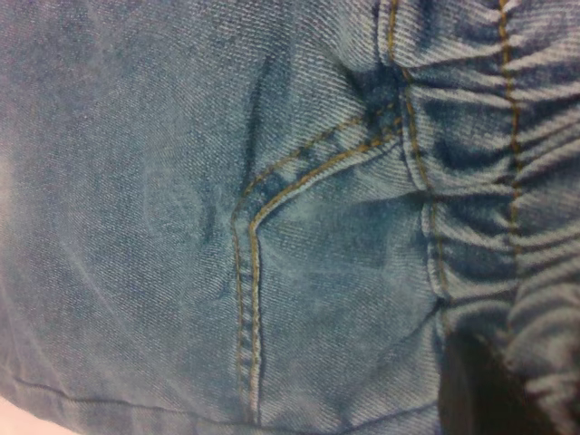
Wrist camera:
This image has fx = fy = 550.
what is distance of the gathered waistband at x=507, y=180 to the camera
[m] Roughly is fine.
0.12 m or so.

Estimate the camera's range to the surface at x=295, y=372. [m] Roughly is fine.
Somewhere near 0.17 m.

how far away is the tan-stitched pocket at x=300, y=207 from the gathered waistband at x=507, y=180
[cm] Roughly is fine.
roughly 5 cm

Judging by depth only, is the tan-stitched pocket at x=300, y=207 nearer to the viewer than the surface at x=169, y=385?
yes

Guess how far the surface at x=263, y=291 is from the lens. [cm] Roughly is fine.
Depth: 17 cm.

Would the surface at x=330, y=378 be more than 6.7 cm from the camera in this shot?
yes

